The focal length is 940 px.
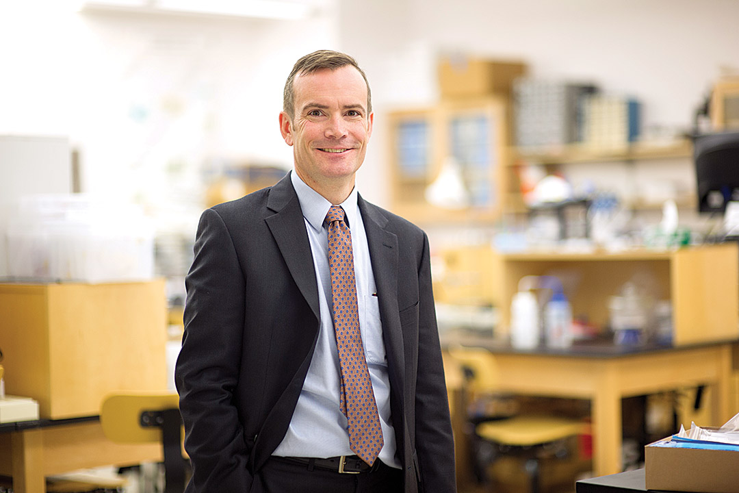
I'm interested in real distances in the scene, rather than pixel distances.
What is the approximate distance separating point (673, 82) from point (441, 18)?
7.25 feet

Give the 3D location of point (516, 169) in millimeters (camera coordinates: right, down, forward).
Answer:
(1149, -600, 7293)

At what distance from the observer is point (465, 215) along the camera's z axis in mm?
7484

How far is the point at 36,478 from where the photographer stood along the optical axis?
107 inches

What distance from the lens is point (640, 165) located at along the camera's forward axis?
6.77m

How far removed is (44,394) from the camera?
2750 mm

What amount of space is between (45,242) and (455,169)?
4.72 meters

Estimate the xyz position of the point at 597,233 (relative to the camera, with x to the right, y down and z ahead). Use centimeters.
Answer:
(118, -7, 485)

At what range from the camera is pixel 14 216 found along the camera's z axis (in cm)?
304

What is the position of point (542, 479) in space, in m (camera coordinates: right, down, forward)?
(0.94, 1.27, 5.11)

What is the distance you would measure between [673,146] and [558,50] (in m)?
1.40

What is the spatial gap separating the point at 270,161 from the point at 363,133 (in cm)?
602

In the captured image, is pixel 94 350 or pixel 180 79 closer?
pixel 94 350

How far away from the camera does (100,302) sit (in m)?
2.87

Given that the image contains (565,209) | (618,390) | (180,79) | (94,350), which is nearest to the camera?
(94,350)

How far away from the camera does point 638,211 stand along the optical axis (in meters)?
6.73

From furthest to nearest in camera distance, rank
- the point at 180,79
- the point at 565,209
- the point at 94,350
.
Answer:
the point at 180,79, the point at 565,209, the point at 94,350

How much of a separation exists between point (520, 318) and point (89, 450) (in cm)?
232

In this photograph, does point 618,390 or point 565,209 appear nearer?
point 618,390

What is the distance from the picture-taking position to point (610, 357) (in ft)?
13.5

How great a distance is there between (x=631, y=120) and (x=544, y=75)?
0.96 metres

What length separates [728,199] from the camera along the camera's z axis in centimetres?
406

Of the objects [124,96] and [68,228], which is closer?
[68,228]
